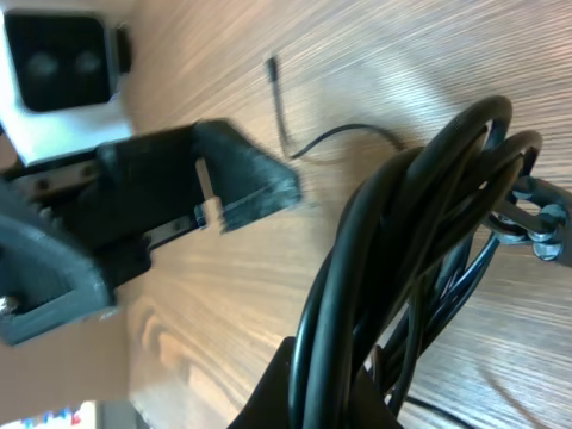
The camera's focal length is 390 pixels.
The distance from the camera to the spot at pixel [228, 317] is 464 millimetres.
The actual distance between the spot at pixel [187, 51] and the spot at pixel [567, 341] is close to 553 millimetres.
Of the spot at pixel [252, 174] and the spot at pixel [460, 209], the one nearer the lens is the spot at pixel [460, 209].
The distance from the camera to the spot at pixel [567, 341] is 177 millimetres.
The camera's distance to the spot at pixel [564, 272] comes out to 178 millimetres.
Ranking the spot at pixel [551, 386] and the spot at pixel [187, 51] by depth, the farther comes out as the spot at pixel [187, 51].
